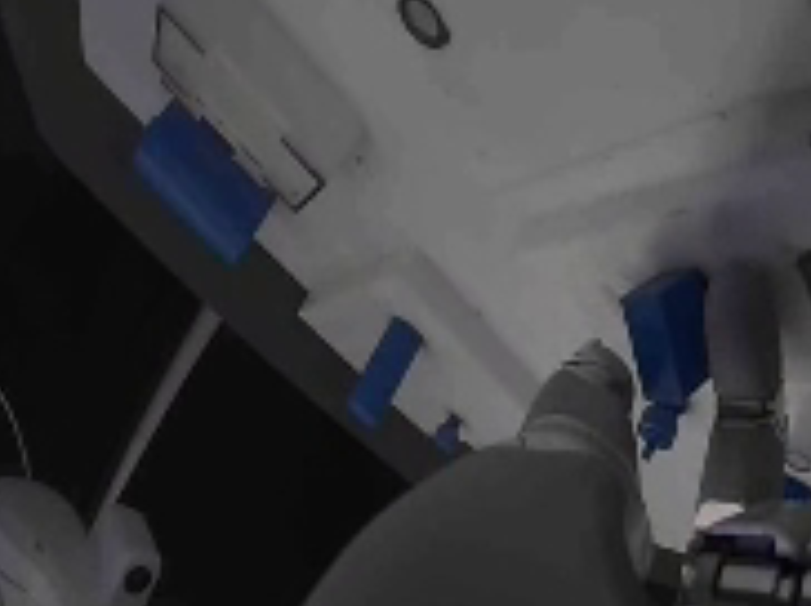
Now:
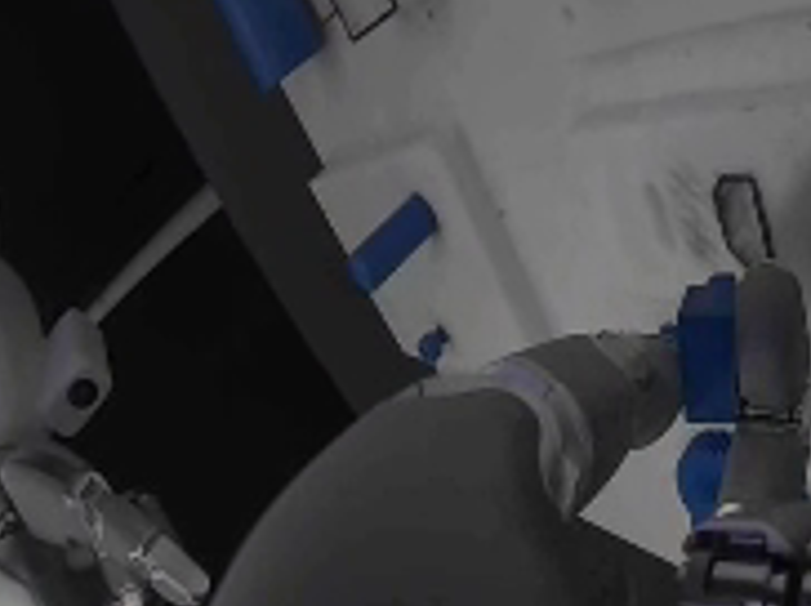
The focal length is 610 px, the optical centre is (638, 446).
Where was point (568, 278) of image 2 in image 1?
[554, 355]
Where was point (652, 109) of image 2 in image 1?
[589, 218]
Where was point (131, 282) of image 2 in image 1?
[162, 410]
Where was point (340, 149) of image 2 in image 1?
[321, 276]
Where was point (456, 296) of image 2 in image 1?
[460, 391]
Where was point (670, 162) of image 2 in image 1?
[618, 266]
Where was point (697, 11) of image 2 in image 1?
[603, 135]
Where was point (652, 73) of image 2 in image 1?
[581, 181]
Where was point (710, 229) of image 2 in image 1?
hidden
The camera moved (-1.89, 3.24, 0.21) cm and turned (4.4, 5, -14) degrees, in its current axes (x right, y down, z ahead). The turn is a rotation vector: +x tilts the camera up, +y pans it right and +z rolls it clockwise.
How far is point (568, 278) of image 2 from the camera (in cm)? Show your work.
Match in image 1: (554, 355)
Lens distortion: too large to triangulate
Depth by eye ~ 22.7 cm
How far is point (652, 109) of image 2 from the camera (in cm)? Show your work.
Match in image 1: (589, 218)
Lens distortion: too large to triangulate
Depth by eye ~ 15.0 cm
